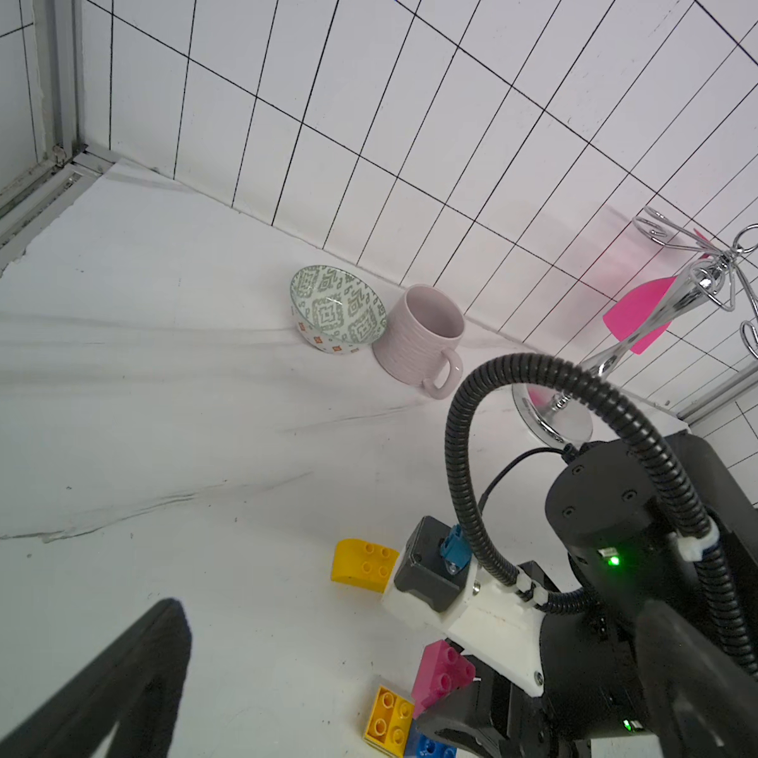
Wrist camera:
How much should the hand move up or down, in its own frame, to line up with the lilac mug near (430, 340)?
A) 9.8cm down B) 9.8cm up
A) 9.8cm down
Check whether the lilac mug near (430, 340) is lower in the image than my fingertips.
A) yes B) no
B) no
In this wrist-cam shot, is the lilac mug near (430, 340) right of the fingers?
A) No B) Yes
B) Yes
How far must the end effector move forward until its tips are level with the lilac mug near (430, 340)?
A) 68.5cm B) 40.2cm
B) 40.2cm
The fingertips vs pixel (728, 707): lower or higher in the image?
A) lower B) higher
B) higher
